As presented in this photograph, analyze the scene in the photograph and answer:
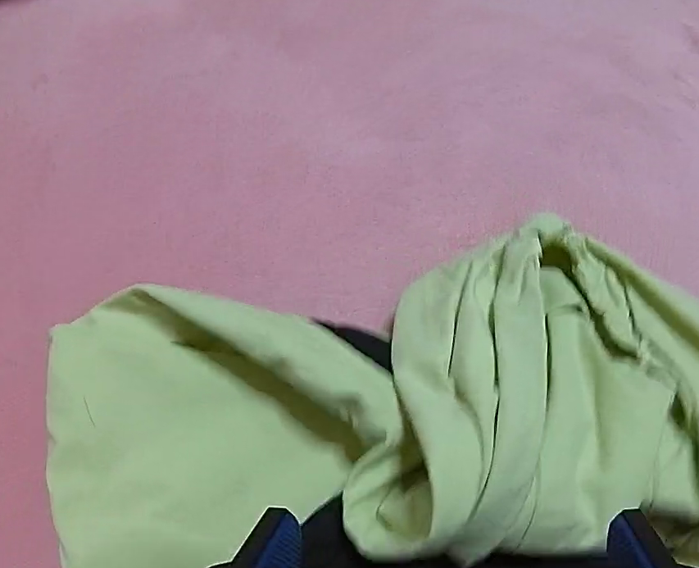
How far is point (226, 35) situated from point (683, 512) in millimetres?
494

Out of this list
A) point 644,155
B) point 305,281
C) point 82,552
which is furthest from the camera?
point 644,155

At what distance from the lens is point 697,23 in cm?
60.5

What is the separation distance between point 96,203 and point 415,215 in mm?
208

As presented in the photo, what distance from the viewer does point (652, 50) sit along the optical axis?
1.634 feet

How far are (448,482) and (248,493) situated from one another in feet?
0.285

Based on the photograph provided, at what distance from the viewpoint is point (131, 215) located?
296mm

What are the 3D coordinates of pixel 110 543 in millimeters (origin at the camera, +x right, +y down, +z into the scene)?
(-108, 102, 178)

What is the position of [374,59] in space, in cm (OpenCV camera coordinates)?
(1.4, -19.4, 40.4)

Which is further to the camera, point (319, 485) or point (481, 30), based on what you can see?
point (481, 30)

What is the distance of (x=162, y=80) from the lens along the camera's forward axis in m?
0.377

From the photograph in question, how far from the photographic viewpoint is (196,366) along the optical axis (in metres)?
0.228

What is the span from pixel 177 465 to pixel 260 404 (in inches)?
1.84

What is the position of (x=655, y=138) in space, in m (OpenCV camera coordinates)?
(0.264, -0.146, 0.385)

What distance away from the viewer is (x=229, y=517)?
19.1cm

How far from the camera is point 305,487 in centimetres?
20.0

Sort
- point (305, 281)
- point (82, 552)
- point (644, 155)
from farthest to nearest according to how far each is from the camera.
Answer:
point (644, 155)
point (305, 281)
point (82, 552)

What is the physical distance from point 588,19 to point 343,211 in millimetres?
460

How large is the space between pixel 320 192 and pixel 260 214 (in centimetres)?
4.0

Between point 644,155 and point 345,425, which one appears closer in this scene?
point 345,425

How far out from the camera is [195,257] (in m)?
0.279

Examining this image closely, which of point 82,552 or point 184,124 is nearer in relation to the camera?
point 82,552

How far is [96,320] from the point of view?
0.772ft
